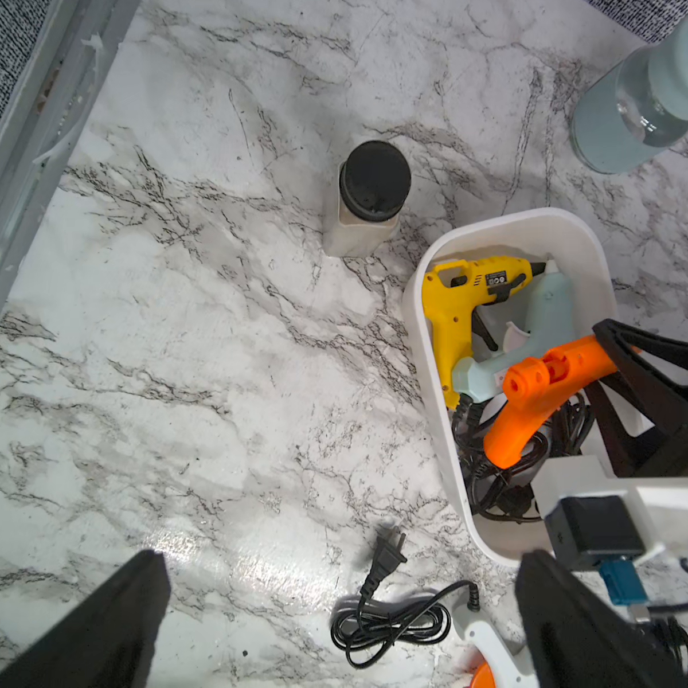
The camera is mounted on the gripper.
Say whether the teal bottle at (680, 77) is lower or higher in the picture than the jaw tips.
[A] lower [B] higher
[B] higher
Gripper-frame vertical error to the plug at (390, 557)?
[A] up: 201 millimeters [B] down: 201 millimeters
[B] down: 201 millimeters
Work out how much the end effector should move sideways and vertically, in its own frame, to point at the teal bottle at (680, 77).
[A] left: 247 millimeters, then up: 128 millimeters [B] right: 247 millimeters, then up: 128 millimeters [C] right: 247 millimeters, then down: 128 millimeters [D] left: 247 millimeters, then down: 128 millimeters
[B] right: 247 millimeters, then up: 128 millimeters
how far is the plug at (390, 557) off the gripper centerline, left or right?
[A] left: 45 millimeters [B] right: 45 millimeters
[B] right: 45 millimeters
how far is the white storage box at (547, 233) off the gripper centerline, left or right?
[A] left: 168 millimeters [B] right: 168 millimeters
[B] right: 168 millimeters
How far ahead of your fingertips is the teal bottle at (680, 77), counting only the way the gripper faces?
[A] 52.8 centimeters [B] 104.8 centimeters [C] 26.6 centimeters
[C] 26.6 centimeters
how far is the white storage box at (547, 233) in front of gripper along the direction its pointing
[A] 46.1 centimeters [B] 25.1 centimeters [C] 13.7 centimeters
[B] 25.1 centimeters
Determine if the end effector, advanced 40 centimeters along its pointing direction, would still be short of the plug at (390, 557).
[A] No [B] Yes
[A] No
